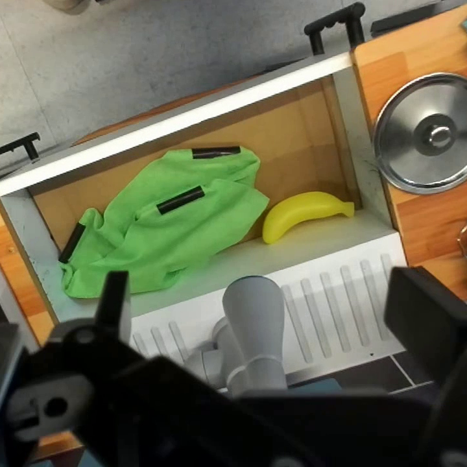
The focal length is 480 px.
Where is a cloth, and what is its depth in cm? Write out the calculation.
Location: (146, 242)
Edges: (63, 287), (258, 160)
Size in the image = √((258 − 63)² + (287 − 160)²) = 233 px
True size ≈ 25.3 cm
Depth = focal length × true size / size in the image = 480 × 25.3 / 233 = 52.1 cm
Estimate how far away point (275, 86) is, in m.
0.404
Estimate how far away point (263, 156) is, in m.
0.500
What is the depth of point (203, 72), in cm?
92.9
